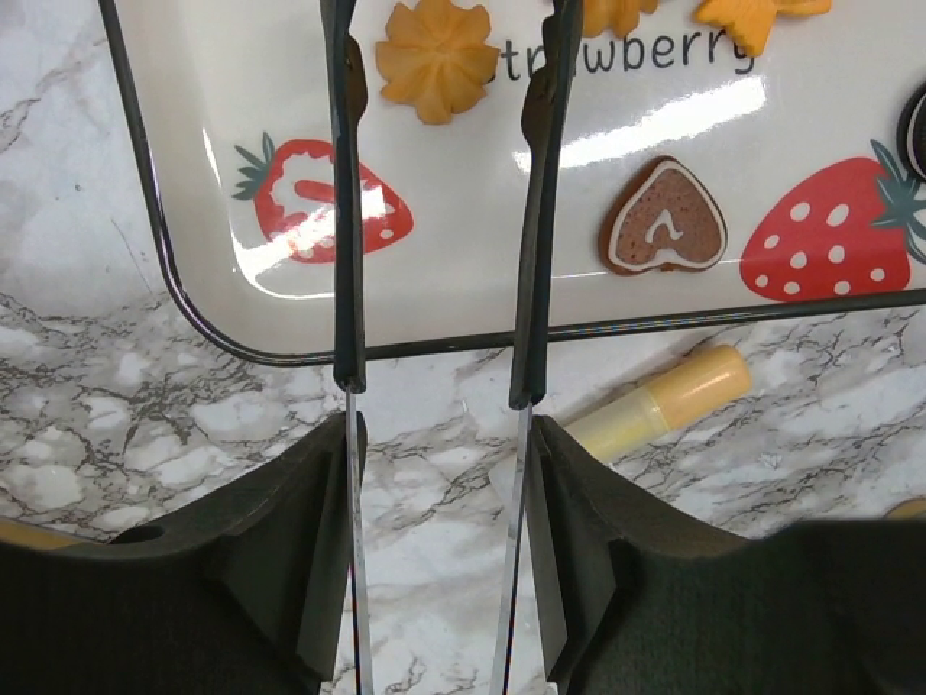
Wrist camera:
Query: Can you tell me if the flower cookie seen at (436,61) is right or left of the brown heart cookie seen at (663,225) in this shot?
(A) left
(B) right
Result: A
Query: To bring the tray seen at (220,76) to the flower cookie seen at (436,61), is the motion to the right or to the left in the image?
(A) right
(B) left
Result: A
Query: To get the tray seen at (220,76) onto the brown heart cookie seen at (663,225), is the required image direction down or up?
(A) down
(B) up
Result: A
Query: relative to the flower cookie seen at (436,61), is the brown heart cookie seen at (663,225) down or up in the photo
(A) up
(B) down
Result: B
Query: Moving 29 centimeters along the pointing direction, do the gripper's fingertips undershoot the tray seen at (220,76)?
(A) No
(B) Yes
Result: A
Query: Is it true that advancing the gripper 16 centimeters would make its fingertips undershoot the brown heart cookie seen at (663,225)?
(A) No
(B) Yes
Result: A
